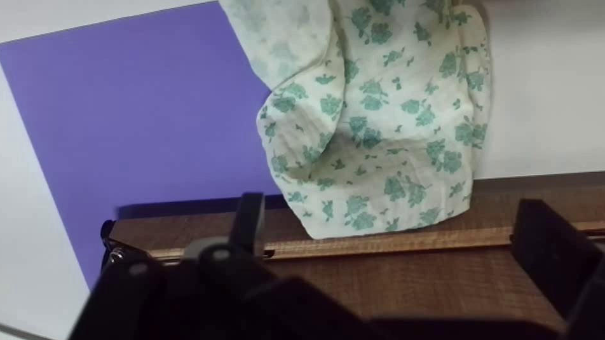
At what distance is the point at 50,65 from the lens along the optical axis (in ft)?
1.044

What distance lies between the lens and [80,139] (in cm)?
33.7

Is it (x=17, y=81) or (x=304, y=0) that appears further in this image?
(x=17, y=81)

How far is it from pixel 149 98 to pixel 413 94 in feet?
0.588

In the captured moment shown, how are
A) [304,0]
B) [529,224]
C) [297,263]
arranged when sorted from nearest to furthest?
1. [529,224]
2. [304,0]
3. [297,263]

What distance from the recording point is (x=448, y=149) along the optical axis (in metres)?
0.294

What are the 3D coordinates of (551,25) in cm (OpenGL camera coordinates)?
(16.0, 9.3, -29.8)

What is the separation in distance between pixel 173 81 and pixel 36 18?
0.316ft

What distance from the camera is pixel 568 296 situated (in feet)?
0.428

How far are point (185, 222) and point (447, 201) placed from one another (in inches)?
7.05

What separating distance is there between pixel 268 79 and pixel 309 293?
0.219 meters

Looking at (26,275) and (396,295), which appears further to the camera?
(26,275)

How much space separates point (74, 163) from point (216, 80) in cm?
12.6

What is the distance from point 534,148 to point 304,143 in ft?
0.546

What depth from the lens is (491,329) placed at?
94 millimetres

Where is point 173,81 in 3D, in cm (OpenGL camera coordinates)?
(-8.8, 6.1, -31.9)

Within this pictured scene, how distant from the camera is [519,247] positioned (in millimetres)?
157

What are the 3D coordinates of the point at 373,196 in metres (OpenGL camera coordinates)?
(0.043, -0.016, -0.280)

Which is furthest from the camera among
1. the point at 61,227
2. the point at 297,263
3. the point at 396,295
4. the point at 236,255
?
the point at 61,227

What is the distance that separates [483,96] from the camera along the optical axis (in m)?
0.303

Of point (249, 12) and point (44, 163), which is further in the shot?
point (44, 163)

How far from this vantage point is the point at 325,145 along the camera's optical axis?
300 millimetres

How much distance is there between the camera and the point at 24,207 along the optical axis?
35.9cm
